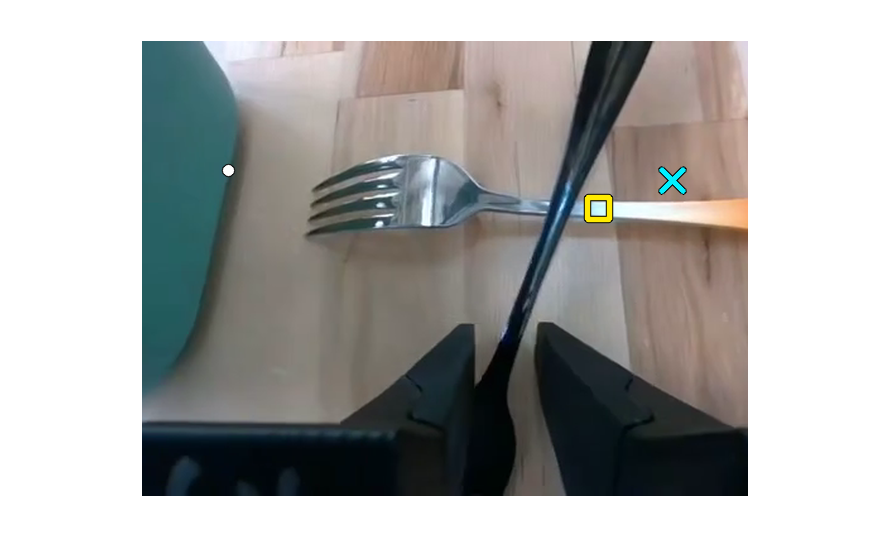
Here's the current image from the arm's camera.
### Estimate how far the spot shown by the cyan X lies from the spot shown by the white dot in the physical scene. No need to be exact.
5 inches

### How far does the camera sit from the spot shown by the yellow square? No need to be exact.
4 inches

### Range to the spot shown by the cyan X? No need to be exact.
5 inches

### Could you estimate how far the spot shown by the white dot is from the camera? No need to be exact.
5 inches

